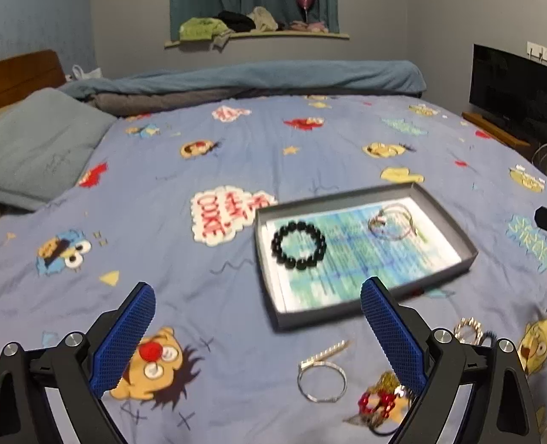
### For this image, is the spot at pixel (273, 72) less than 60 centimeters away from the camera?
No.

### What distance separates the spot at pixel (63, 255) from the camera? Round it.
About 34 centimeters.

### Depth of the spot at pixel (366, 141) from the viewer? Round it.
About 66 centimeters.

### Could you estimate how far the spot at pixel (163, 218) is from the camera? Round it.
About 43 centimeters.

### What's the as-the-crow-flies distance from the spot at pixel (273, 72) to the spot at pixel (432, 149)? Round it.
About 78 centimeters.

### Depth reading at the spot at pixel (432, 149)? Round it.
About 61 centimeters.

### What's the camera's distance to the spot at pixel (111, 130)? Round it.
About 82 centimeters.

